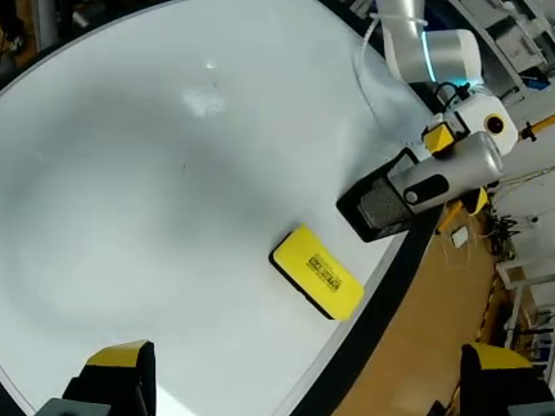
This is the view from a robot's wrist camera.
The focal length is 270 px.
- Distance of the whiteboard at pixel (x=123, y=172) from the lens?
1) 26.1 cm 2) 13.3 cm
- 1) 26.1 cm
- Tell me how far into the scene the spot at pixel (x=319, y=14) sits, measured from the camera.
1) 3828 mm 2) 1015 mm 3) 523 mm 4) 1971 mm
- 3) 523 mm
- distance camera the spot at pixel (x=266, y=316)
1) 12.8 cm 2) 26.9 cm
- 2) 26.9 cm
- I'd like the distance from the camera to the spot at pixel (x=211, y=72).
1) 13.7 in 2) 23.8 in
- 1) 13.7 in
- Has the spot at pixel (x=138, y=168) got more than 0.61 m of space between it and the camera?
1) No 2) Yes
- 1) No
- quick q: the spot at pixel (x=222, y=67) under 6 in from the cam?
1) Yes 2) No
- 2) No
